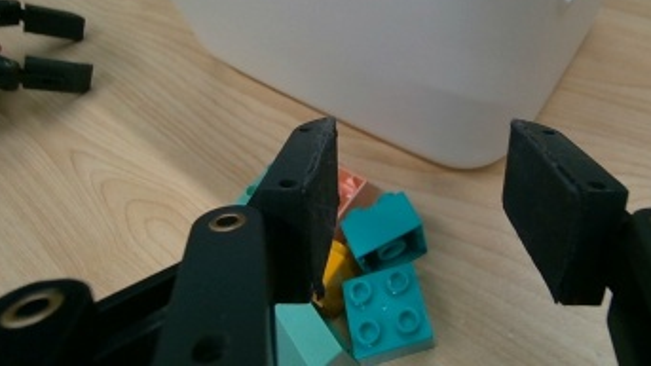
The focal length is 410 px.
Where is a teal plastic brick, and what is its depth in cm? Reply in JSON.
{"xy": [382, 228], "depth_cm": 17.7}
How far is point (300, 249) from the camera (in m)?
0.076
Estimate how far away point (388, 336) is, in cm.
16.0
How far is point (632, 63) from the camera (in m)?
0.249
